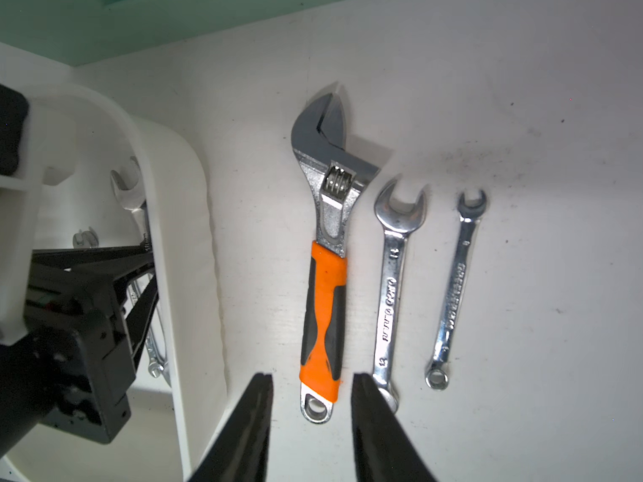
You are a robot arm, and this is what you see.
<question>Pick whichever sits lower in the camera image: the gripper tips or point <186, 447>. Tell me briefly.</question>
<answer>Point <186, 447> is lower in the camera image.</answer>
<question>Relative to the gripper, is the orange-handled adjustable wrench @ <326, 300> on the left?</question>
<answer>no</answer>
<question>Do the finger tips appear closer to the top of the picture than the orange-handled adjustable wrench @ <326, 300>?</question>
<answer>No.</answer>
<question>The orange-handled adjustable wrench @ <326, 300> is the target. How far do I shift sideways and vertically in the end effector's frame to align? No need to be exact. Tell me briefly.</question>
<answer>You'd move 1 cm right and 3 cm down.</answer>
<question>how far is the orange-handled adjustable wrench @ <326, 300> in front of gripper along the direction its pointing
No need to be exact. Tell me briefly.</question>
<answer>8 cm in the pointing direction.</answer>
